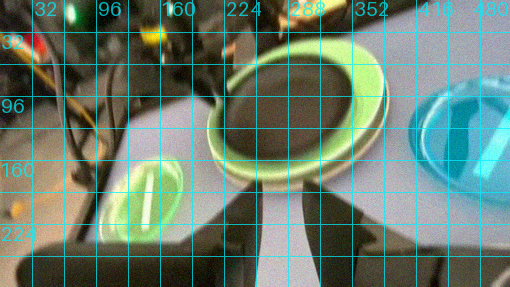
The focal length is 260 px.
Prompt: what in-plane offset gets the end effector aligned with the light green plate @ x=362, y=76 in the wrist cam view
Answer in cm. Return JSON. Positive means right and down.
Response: {"right_cm": 12.7, "down_cm": -2.7}

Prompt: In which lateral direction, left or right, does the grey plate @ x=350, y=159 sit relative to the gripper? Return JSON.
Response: {"value": "right"}

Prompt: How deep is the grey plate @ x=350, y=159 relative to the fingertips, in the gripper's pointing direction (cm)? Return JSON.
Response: {"value_cm": 16.9}

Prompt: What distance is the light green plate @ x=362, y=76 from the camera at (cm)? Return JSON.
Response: {"value_cm": 33.6}

